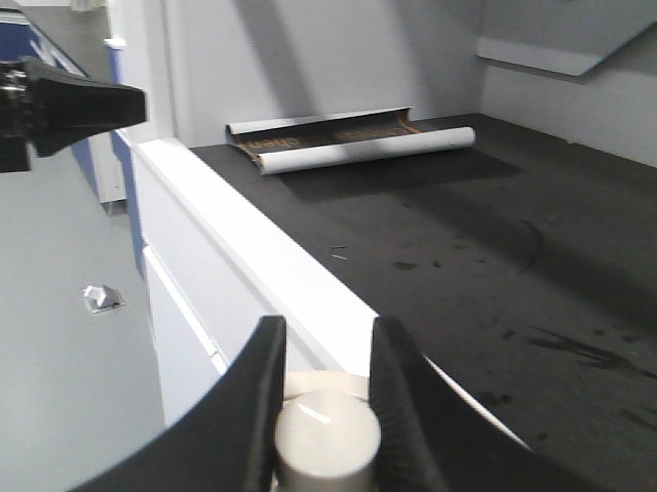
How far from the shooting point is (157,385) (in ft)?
4.931

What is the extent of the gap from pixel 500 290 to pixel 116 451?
1.164m

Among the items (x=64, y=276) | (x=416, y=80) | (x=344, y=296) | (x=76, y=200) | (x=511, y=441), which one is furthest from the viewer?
(x=76, y=200)

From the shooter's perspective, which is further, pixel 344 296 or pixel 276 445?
pixel 344 296

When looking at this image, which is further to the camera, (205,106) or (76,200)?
(76,200)

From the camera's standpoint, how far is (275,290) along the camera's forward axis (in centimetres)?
47.4

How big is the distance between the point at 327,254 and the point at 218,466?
49.7cm

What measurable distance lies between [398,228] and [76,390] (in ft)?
4.151

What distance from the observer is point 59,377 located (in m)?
1.515

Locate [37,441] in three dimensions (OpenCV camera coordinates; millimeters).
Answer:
(-750, 549, 1308)

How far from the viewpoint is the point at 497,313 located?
0.485 m

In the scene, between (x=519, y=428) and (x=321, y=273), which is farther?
(x=321, y=273)

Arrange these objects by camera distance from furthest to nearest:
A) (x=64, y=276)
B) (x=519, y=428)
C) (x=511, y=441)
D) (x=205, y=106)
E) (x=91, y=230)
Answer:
(x=91, y=230), (x=64, y=276), (x=205, y=106), (x=519, y=428), (x=511, y=441)

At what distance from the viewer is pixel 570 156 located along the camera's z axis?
948 millimetres

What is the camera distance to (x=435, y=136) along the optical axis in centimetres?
89.4

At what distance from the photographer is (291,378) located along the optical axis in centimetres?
11.4

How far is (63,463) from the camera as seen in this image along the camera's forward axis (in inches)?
49.34

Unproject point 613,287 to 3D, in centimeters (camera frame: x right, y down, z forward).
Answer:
(30.1, 6.2, 53.8)

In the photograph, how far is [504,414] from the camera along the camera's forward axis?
1.219 ft

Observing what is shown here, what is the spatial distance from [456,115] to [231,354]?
0.803m

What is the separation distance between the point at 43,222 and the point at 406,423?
2696 millimetres

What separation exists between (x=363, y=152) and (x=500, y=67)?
515 mm

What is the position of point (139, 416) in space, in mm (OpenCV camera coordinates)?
(-522, 518, 1399)
